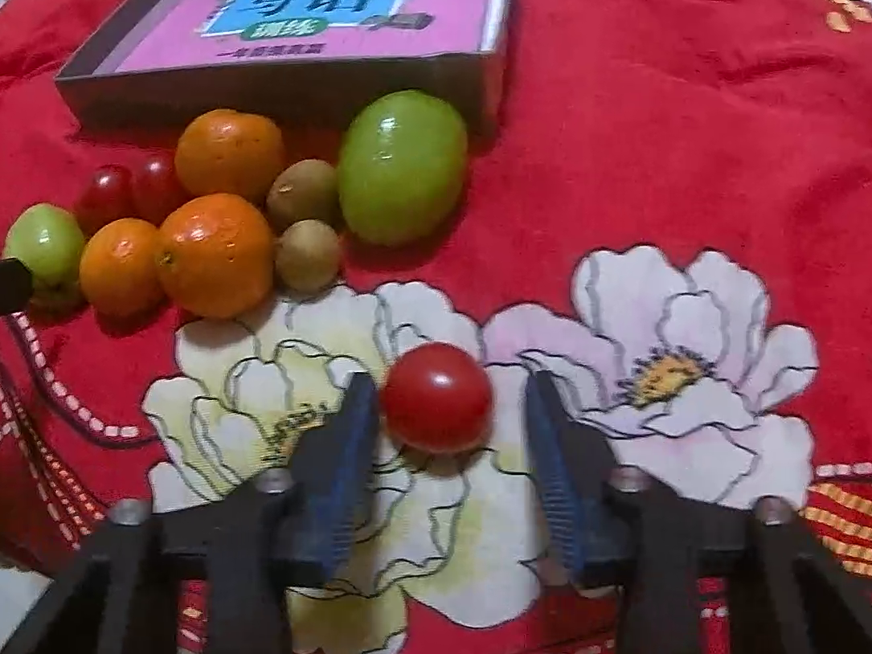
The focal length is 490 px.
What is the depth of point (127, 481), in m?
0.12
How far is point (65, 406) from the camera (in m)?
0.13
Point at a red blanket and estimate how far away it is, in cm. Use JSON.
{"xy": [738, 209], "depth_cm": 15.4}
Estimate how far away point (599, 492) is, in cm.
7.7
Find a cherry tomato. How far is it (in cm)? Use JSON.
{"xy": [435, 398], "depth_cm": 11.6}
